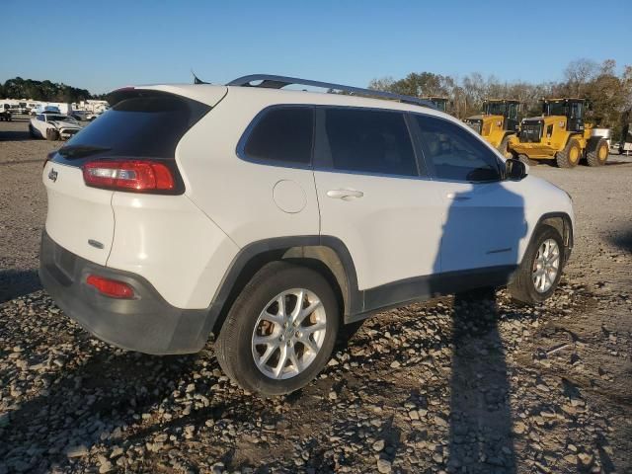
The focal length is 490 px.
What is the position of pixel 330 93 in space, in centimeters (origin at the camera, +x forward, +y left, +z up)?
(337, -10, 98)

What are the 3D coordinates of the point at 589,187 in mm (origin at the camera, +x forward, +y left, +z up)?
(14406, -7955, 1453)

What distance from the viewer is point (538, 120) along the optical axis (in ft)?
65.6

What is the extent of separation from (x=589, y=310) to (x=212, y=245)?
378 centimetres

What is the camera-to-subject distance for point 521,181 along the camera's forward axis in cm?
433

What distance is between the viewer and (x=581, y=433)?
2.75 metres

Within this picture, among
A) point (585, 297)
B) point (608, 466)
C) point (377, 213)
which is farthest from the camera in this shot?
point (585, 297)

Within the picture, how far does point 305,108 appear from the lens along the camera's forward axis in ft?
10.0

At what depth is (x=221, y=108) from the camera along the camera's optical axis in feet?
8.85

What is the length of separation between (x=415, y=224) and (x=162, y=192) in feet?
5.75

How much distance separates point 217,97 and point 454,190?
1889 mm

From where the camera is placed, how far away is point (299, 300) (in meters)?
2.93

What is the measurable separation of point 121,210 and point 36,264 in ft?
11.6

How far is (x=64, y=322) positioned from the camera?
3834mm

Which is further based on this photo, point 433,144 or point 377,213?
point 433,144

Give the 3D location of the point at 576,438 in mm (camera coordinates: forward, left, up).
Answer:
(2697, -1419, -1102)

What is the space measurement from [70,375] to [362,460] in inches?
74.5

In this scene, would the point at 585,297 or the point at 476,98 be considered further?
the point at 476,98

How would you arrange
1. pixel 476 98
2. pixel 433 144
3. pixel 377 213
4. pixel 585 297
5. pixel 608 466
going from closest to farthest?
pixel 608 466 < pixel 377 213 < pixel 433 144 < pixel 585 297 < pixel 476 98

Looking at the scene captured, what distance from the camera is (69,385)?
9.81ft

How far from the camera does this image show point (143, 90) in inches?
113

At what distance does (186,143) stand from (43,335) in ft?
6.87

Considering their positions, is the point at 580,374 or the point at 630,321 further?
the point at 630,321
